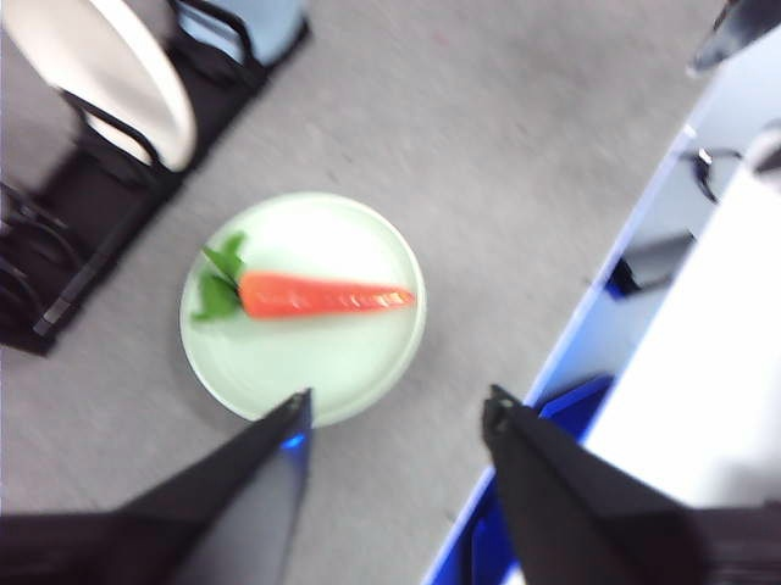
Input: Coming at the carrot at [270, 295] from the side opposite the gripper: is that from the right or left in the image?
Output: Left.
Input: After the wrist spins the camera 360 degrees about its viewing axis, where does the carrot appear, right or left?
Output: Left.
